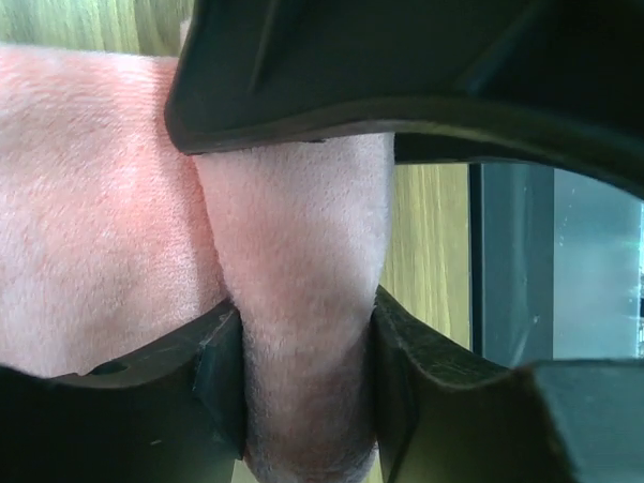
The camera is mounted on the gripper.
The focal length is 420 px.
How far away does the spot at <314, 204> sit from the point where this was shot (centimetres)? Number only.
10.6
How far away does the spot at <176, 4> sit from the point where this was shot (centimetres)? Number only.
13.0
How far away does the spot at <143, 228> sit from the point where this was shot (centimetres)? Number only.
12.5
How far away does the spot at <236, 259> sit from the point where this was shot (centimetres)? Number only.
11.6
